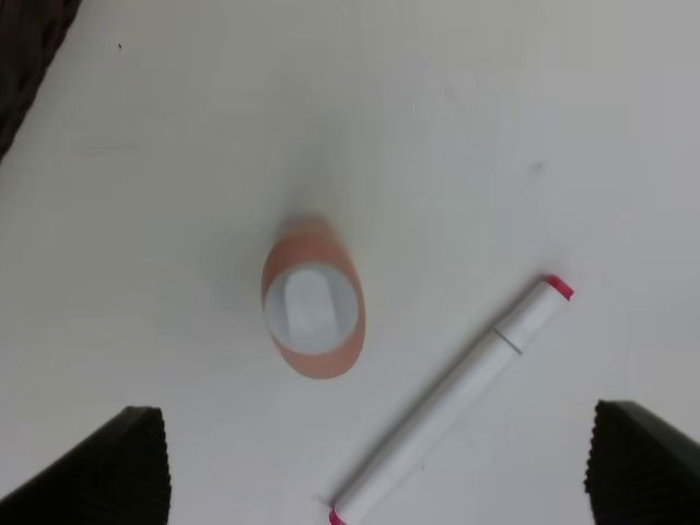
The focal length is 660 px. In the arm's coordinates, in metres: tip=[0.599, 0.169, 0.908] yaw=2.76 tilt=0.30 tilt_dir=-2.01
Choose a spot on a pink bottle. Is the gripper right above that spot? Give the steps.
Pink bottle: at (314, 298)
Going straight down, the gripper lands at: (355, 296)
Gap right in the picture ≈ -0.012 m
Gap up in the picture ≈ 0.017 m
Picture right, in the arm's axes = (cos(yaw), sin(yaw)) = (cos(2.76), sin(2.76)) = (-0.928, 0.372)
Picture up, in the arm's axes = (-sin(yaw), cos(yaw)) = (-0.372, -0.928)
Move = gap right * picture right + gap up * picture up = -0.012 * (-0.928, 0.372) + 0.017 * (-0.372, -0.928) = (0.005, -0.020) m
Target = tip + move = (0.599, 0.169) + (0.005, -0.020) = (0.604, 0.149) m
Distance to move = sqrt(0.005^2 + (-0.020)^2) = 0.021 m
Lined up (within 0.02 m)? 0.021 >= 0.02, so no
